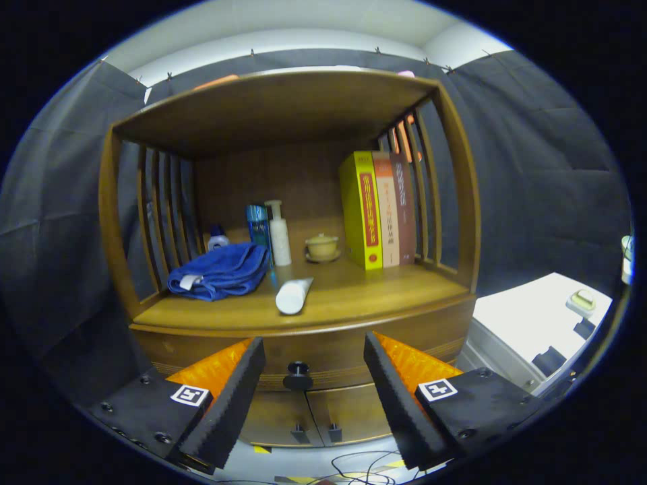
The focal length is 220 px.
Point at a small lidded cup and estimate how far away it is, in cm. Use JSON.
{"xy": [322, 246], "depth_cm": 52.8}
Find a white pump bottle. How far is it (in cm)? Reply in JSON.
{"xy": [278, 234], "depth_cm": 55.7}
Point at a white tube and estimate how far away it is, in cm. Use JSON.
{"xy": [292, 295], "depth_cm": 28.8}
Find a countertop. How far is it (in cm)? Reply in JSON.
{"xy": [388, 290], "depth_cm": 32.9}
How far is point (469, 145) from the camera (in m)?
0.228
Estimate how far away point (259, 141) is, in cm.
51.0
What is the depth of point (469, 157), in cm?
23.0
